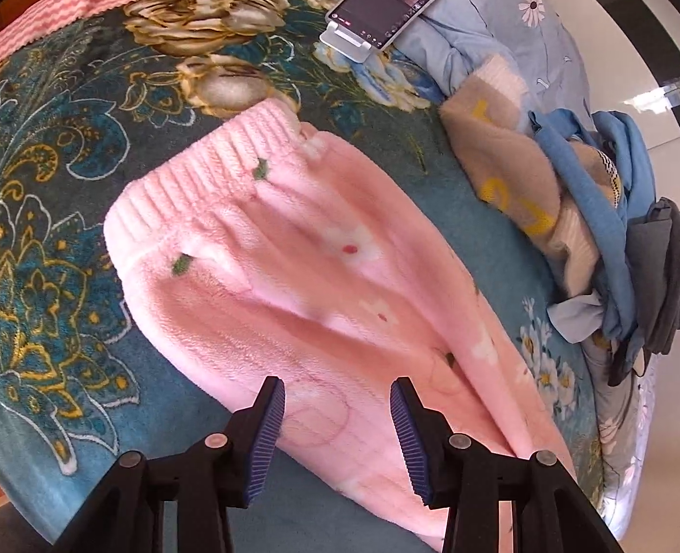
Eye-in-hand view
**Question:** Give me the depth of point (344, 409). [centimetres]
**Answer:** about 15.4 cm

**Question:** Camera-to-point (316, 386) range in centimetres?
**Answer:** about 14.9 cm

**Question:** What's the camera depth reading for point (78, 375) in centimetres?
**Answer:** about 12.2 cm

